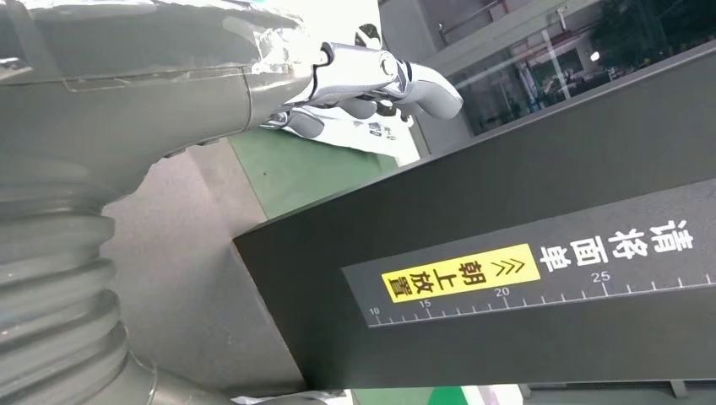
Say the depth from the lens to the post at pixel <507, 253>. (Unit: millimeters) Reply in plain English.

The camera sees the post at pixel <507, 253> at a depth of 174 mm.

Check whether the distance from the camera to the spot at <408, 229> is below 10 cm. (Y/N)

N

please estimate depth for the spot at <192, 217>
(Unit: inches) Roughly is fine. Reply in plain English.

The distance between the lens and the spot at <192, 217> is 9 in.

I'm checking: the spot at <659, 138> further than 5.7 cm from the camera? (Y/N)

Y

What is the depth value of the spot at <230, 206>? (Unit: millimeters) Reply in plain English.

From where the picture was taken, the spot at <230, 206> is about 269 mm away.

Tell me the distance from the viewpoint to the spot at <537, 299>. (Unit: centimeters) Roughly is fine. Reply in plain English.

The camera sees the spot at <537, 299> at a depth of 17 cm.

